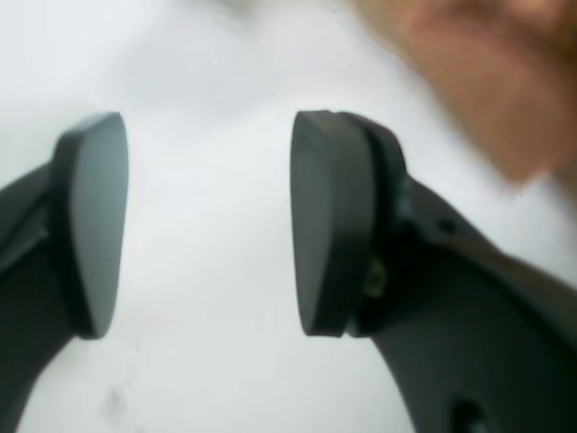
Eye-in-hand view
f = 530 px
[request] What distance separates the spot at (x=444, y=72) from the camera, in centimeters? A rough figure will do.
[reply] Approximately 20 centimeters
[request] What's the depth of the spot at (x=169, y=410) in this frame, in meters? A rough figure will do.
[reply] Approximately 0.20 meters
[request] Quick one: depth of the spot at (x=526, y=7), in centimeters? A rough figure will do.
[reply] Approximately 20 centimeters
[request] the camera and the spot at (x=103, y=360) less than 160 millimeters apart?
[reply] Nope
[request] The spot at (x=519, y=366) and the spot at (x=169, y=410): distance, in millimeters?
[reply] Approximately 164 millimeters
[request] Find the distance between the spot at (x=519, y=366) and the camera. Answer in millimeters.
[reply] Approximately 69 millimeters
